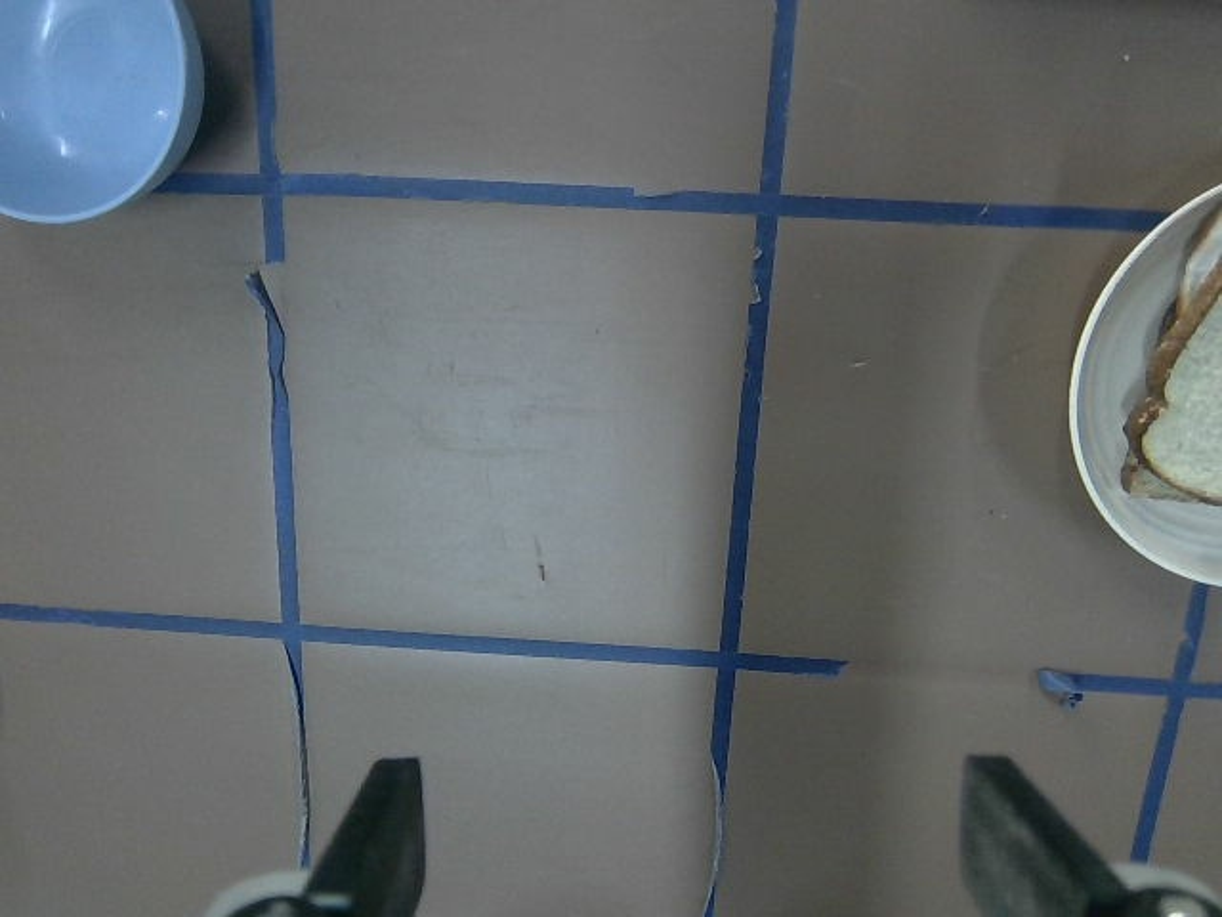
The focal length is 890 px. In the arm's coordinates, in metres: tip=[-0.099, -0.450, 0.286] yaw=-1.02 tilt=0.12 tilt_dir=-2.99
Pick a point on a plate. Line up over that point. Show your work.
Plate: pixel (1177, 535)
Where the gripper would land: (670, 447)
Offset right in the picture ≈ 0.250 m
Offset up in the picture ≈ -0.046 m
Picture right, in the arm's axes = (cos(yaw), sin(yaw)) = (cos(-1.02), sin(-1.02)) = (0.523, -0.852)
Picture up, in the arm's axes = (-sin(yaw), cos(yaw)) = (0.852, 0.523)
Move = offset right × picture right + offset up × picture up = 0.250 × (0.523, -0.852) + (-0.046) × (0.852, 0.523) = (0.092, -0.237) m
Target = tip + move = (-0.099, -0.450) + (0.092, -0.237) = (-0.007, -0.687) m
Distance to move = √(0.092² + (-0.237)²) = 0.254 m
Lined up before moving (within 0.02 m)? 0.254 ≥ 0.02, so no
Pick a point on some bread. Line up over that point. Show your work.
Bread: pixel (1173, 463)
Where the gripper would land: (670, 447)
Offset right in the picture ≈ 0.236 m
Offset up in the picture ≈ -0.005 m
Picture right, in the arm's axes = (cos(yaw), sin(yaw)) = (cos(-1.02), sin(-1.02)) = (0.523, -0.852)
Picture up, in the arm's axes = (-sin(yaw), cos(yaw)) = (0.852, 0.523)
Move = offset right × picture right + offset up × picture up = 0.236 × (0.523, -0.852) + (-0.005) × (0.852, 0.523) = (0.119, -0.204) m
Target = tip + move = (-0.099, -0.450) + (0.119, -0.204) = (0.020, -0.654) m
Distance to move = √(0.119² + (-0.204)²) = 0.236 m
Lined up before moving (within 0.02 m)? 0.236 ≥ 0.02, so no
